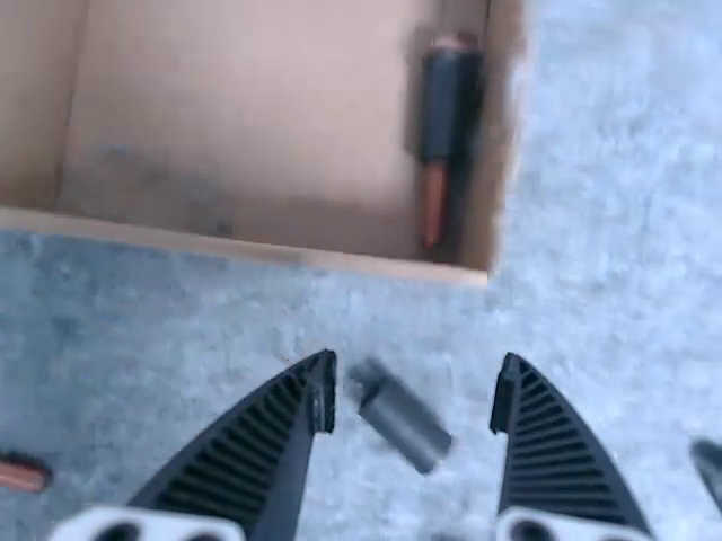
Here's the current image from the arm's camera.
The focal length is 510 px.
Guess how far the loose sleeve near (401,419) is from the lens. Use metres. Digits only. 0.176
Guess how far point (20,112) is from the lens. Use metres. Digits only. 0.161
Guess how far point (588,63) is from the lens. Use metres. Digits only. 0.192
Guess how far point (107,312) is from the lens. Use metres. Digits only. 0.192
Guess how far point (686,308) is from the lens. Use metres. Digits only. 0.191
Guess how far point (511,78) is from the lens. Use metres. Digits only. 0.144
